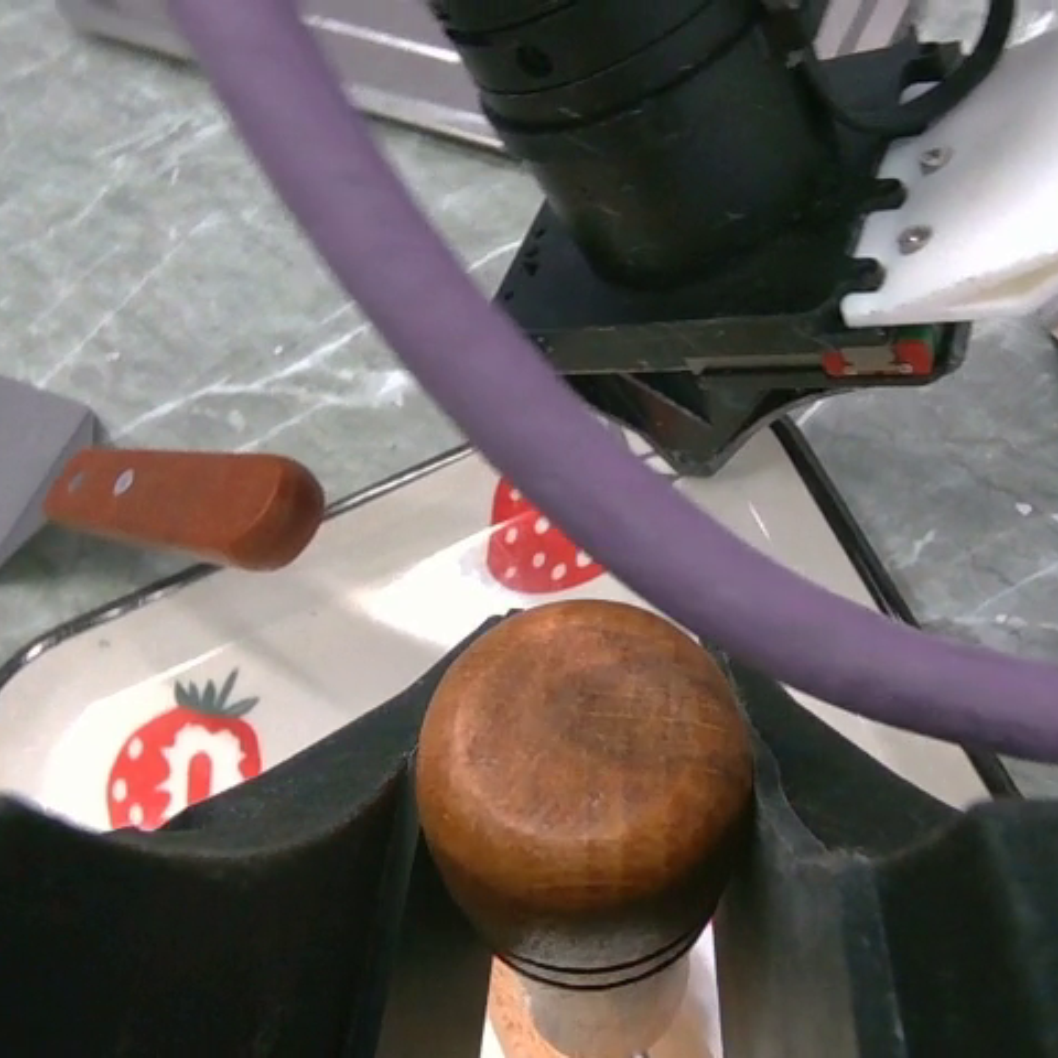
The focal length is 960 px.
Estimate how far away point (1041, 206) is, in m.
0.144
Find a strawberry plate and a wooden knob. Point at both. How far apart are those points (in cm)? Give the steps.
Strawberry plate: at (217, 671), depth ~ 28.8 cm
Wooden knob: at (585, 748), depth ~ 8.7 cm
Gap across the image ~ 12.6 cm
Depth gap = 28.8 - 8.7 = 20.1 cm
Total distance = sqrt(gap across the image**2 + depth gap**2) = sqrt(12.6**2 + 20.1**2) = 23.7 cm
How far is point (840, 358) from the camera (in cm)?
17.3
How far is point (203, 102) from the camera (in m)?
0.386
